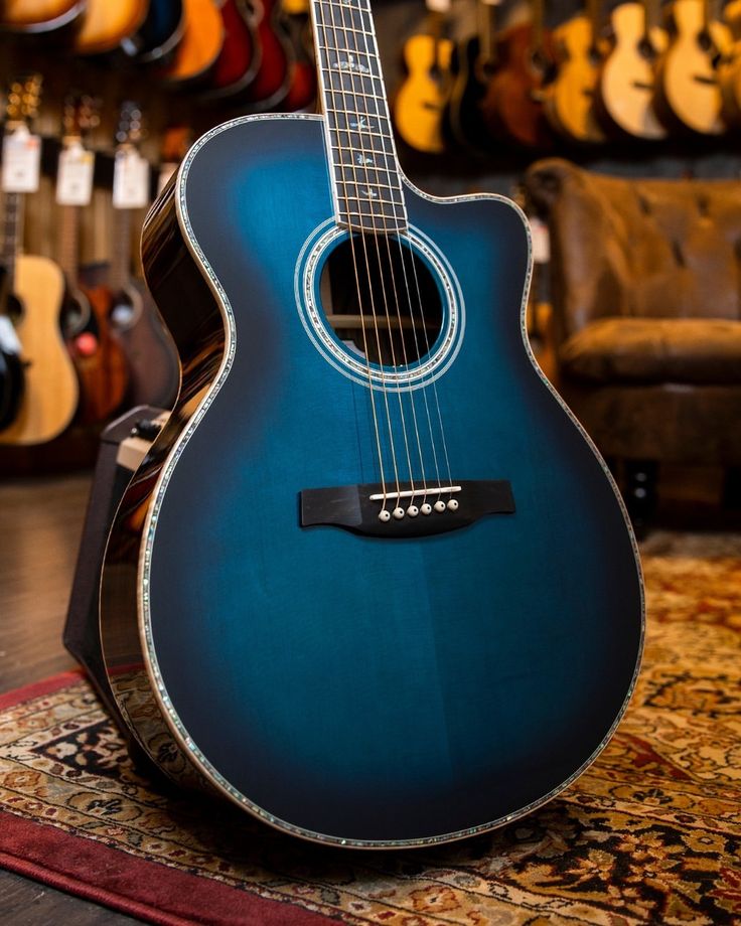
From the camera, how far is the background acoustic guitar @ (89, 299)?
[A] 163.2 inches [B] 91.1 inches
[A] 163.2 inches
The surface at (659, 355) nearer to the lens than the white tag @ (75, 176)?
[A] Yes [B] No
[A] Yes
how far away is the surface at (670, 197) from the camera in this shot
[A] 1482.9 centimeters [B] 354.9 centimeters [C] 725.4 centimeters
[B] 354.9 centimeters
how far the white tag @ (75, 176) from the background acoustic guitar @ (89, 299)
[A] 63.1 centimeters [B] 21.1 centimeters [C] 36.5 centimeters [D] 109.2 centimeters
[C] 36.5 centimeters
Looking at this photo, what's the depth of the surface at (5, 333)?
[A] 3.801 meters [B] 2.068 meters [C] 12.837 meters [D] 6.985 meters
[A] 3.801 meters
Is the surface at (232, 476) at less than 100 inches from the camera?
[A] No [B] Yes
[B] Yes
